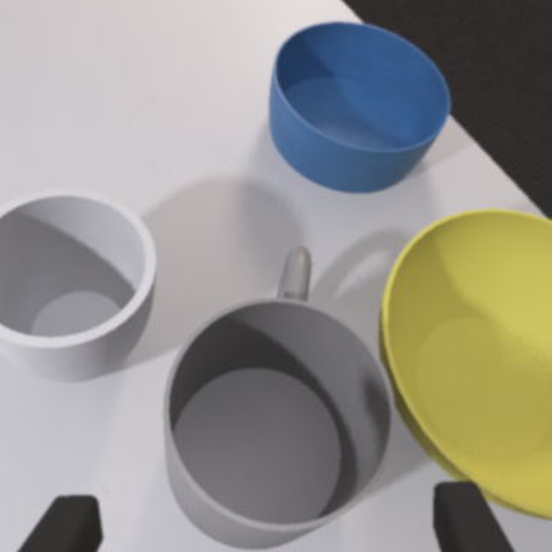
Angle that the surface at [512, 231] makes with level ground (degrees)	75
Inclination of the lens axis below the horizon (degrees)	59
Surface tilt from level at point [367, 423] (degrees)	89
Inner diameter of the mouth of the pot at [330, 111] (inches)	4.1
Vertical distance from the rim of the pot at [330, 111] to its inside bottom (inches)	1.6
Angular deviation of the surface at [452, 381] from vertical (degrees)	90
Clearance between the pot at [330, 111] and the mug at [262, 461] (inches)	2.8
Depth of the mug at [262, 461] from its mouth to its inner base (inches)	2.6
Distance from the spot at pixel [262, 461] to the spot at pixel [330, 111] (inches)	8.8
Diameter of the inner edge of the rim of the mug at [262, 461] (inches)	3.1
